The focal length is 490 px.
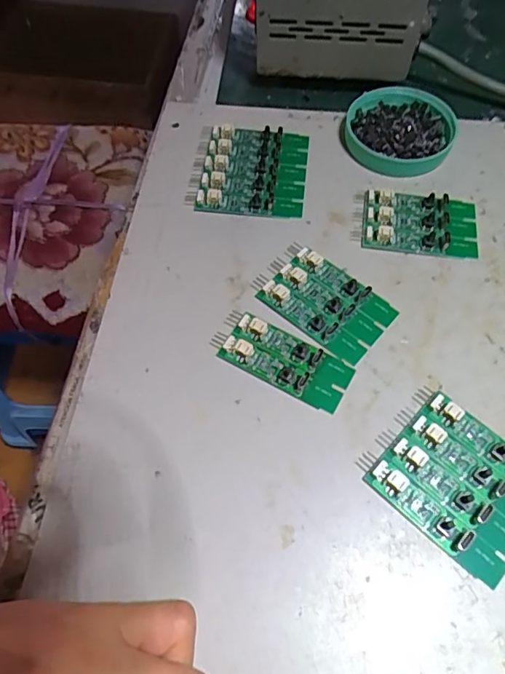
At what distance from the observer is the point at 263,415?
0.746ft

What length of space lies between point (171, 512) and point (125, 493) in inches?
0.88

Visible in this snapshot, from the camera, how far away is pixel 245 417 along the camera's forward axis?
8.95 inches

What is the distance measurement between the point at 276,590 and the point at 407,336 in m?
0.131

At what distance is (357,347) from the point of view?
0.241 metres

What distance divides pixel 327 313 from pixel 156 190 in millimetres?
127

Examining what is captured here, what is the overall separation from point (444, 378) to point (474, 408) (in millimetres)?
19

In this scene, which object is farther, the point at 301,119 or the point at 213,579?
the point at 301,119

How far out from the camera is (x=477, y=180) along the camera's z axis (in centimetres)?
29.2

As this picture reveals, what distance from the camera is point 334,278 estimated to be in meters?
0.259

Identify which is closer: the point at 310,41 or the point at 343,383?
the point at 343,383

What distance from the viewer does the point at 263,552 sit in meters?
0.199

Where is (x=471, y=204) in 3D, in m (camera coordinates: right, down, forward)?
(0.127, -0.077, 0.284)

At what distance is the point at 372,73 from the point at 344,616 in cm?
31.0

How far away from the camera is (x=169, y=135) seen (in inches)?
12.38

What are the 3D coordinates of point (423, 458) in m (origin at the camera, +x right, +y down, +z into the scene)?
(0.073, 0.052, 0.208)

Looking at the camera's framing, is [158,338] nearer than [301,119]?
Yes

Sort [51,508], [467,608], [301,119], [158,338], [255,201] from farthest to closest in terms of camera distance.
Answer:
[301,119], [255,201], [158,338], [51,508], [467,608]

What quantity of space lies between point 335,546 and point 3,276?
1.590ft

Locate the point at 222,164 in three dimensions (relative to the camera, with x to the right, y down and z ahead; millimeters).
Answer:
(-18, -103, 293)

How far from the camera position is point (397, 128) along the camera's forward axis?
0.305m

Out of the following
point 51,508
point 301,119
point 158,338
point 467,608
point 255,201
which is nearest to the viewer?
point 467,608

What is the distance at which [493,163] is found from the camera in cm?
29.9
